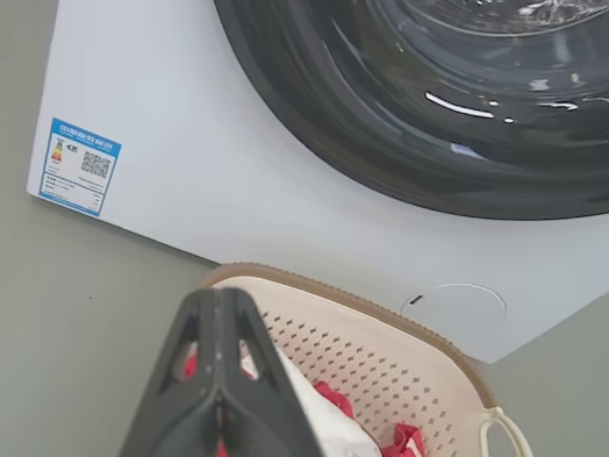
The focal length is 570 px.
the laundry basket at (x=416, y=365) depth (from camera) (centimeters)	56
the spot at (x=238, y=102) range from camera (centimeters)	50
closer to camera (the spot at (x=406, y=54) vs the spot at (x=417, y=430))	spot at (x=406, y=54)
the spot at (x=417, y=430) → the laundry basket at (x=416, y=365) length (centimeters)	6
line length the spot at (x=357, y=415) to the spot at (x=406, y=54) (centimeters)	36
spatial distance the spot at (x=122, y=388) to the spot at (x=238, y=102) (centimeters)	29
